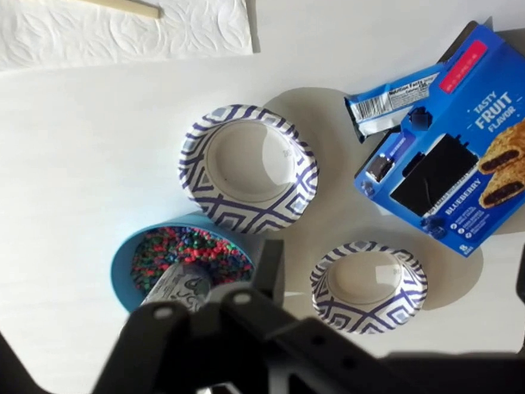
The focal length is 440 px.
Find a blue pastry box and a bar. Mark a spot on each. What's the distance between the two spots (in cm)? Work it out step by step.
Blue pastry box: at (469, 136), depth ≈ 43.0 cm
Bar: at (394, 101), depth ≈ 43.3 cm
Offset in the image plane ≈ 8.1 cm
Depth offset = 43.3 - 43.0 = 0.3 cm
Straight-line distance = sqrt(offset in the image plane^2 + depth offset^2) = sqrt(8.1^2 + 0.3^2) = 8.1 cm
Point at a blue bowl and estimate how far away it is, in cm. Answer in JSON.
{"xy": [125, 267], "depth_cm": 51.4}
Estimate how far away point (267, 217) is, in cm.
50.2
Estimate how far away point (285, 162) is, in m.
0.493
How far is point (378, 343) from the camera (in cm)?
64.1
